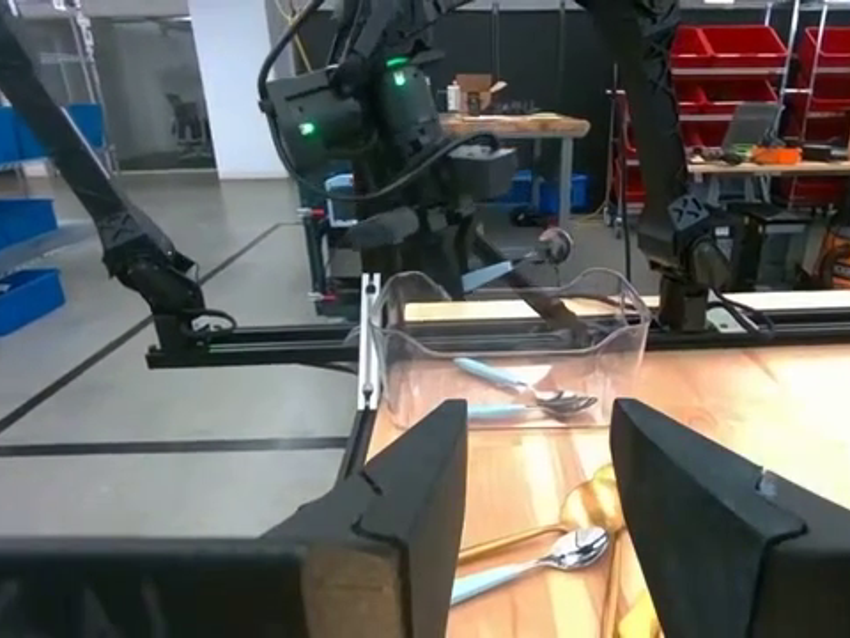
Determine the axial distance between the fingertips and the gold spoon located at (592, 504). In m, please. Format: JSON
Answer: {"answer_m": 0.240}
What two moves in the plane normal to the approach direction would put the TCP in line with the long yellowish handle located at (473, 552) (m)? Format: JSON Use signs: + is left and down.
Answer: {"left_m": 0.018, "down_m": 0.229}
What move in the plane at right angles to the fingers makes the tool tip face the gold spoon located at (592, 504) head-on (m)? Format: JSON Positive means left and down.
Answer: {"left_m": -0.067, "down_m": 0.210}
